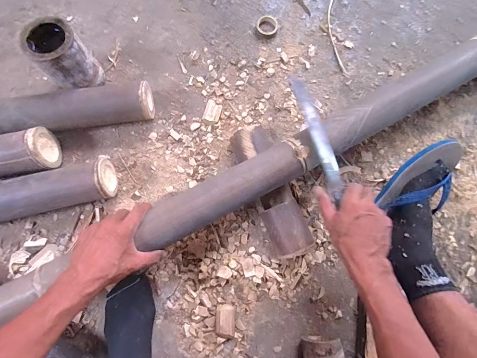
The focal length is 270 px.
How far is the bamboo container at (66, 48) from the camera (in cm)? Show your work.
Endpoints: (30, 21), (96, 86)
Real size ≈ 19.6 cm
Apparent size = sqrt((96 - 30)^2 + (86 - 21)^2) = 93 px
Distance from the camera = focal length * real size / apparent size = 270 * 19.6 / 93 = 56.9 cm
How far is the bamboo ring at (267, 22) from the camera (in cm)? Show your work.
Endpoints: (255, 26), (278, 26)
Real size ≈ 5.6 cm
Apparent size = 278 - 255 = 23 px
Distance from the camera = focal length * real size / apparent size = 270 * 5.6 / 23 = 65.7 cm
